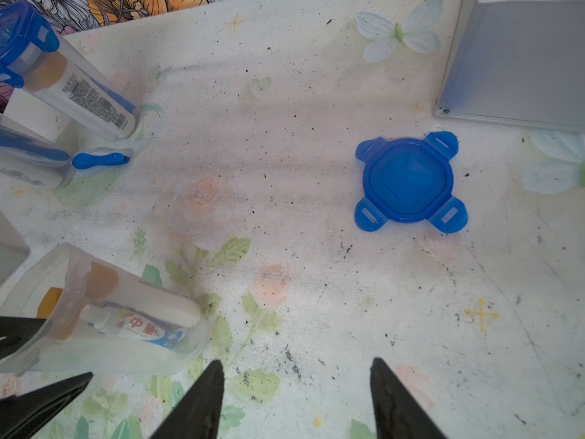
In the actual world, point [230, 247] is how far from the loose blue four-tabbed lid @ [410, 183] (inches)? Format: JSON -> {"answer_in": 8.3}
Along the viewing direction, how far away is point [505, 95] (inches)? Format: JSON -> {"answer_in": 8.7}
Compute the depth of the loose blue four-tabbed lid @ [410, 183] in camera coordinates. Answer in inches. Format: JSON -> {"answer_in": 10.0}
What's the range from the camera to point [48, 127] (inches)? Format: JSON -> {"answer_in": 18.5}
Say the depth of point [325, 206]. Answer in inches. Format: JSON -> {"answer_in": 11.0}
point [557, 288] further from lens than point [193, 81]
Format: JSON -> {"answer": false}
